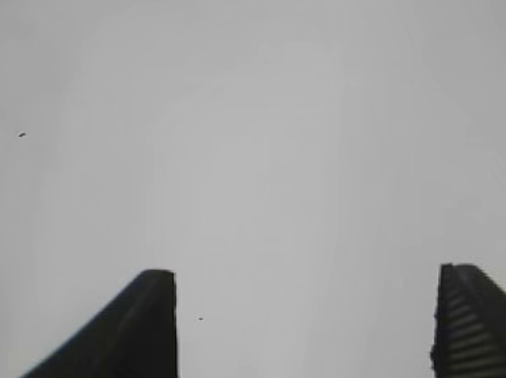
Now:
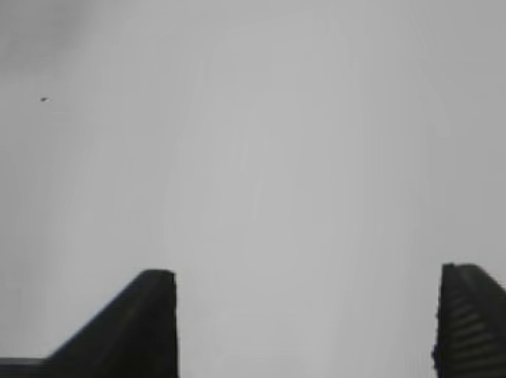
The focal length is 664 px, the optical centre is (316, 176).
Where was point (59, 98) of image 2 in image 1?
[34, 123]
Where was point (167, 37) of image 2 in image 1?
[147, 73]
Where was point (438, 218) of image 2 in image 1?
[402, 258]
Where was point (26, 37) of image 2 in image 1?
[6, 64]
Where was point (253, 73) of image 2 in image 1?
[228, 112]
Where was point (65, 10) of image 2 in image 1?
[48, 42]
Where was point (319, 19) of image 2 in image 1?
[295, 67]
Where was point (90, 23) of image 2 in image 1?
[71, 56]
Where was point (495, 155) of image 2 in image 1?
[458, 201]
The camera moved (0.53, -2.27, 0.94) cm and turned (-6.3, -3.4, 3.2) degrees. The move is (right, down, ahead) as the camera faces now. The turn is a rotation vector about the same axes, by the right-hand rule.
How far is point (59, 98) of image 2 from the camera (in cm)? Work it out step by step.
In image 1: (34, 123)
Lens distortion: small
With the camera's turn undone = (34, 123) rotated by (6.3, 3.4, -3.2) degrees = (72, 65)
Shift in y = 65 - 98 = -33 px
Pixels from centre = 65 - 176 = -111 px
Depth = (focal length × move down - pixels from centre × move ahead) / shift = (664 × (-2.27) - (-111) × 0.94) / (-33) = (-1507.28 - (-104.34)) / (-33) = -1402.94 / (-33) = 42.5 cm
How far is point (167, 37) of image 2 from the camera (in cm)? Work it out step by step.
In image 1: (147, 73)
Lens distortion: small
With the camera's turn undone = (147, 73) rotated by (6.3, 3.4, -3.2) degrees = (178, 7)
Shift in y = 7 - 37 = -30 px
Pixels from centre = 7 - 176 = -169 px
Depth = (focal length × move down - pixels from centre × move ahead) / shift = (664 × (-2.27) - (-169) × 0.94) / (-30) = (-1507.28 - (-158.86)) / (-30) = -1348.42 / (-30) = 44.9 cm
